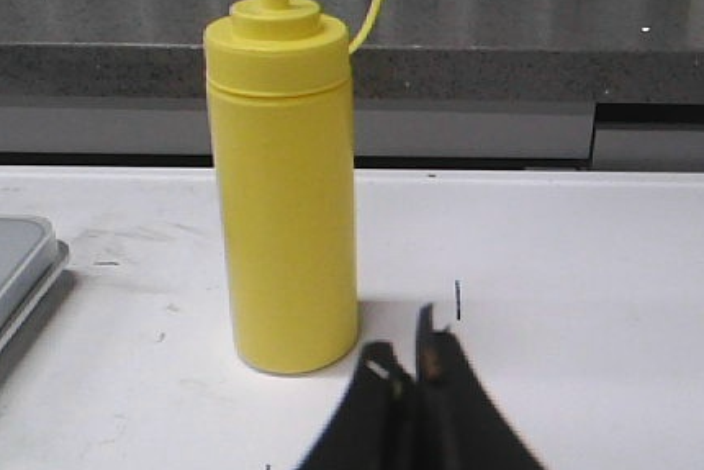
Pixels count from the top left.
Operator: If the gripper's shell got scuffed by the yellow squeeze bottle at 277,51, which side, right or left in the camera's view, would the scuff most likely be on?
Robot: left
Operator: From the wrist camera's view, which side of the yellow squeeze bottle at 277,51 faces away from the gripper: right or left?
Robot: left
